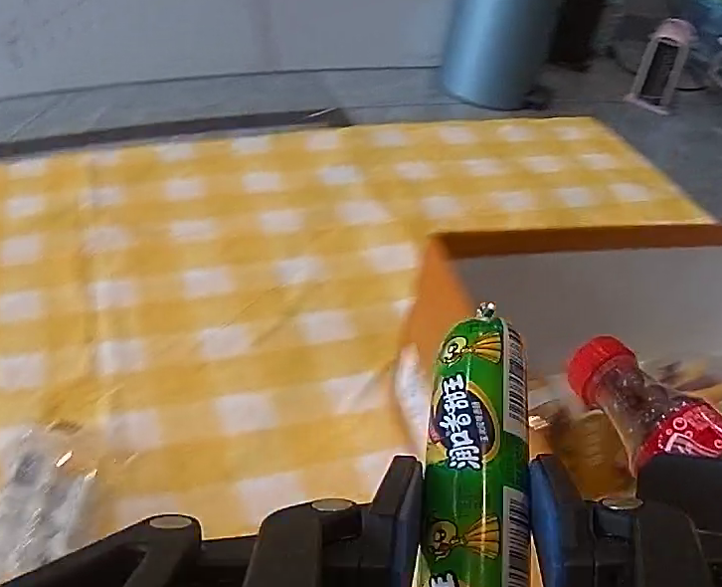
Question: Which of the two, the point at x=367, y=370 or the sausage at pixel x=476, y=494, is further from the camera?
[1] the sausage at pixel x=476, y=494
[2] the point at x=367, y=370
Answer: [2] the point at x=367, y=370

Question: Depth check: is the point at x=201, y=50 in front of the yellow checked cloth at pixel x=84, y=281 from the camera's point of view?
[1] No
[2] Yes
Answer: [1] No

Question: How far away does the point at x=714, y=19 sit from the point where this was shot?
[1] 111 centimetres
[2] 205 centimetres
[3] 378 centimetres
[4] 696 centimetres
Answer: [2] 205 centimetres

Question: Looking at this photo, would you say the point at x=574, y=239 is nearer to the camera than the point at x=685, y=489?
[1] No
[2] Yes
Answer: [1] No

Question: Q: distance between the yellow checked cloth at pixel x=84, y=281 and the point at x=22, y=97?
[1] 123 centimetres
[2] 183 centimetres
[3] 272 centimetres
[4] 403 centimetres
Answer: [1] 123 centimetres

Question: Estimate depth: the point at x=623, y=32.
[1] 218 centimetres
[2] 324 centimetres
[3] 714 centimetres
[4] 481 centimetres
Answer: [1] 218 centimetres

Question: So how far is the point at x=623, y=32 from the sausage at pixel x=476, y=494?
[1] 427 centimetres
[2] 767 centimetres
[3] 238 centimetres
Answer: [3] 238 centimetres

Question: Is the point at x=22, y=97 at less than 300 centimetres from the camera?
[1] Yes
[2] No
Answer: [1] Yes

